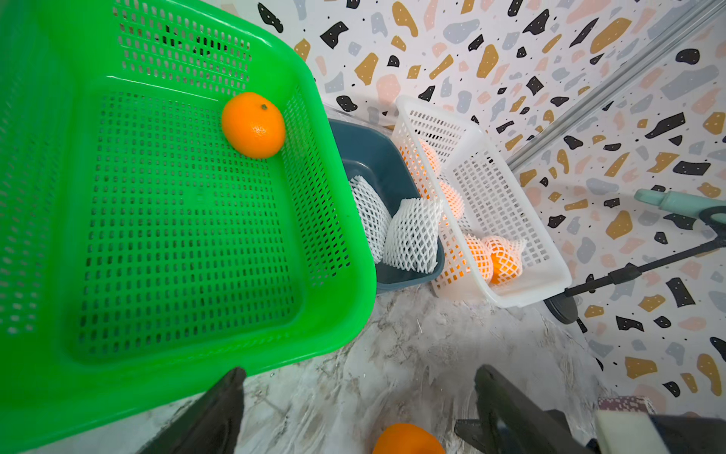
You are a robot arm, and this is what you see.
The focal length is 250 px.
Is the dark blue bin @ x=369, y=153 on the gripper's line, within 2 inches? Write 1 for yes and 0 for no. 1
Is the gripper going to be short of the green perforated plastic basket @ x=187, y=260 even after moving 3.2 inches in the direction it points? Write 1 for yes and 0 for no. 1
Does reaching the green perforated plastic basket mean moving the hand left or right? left
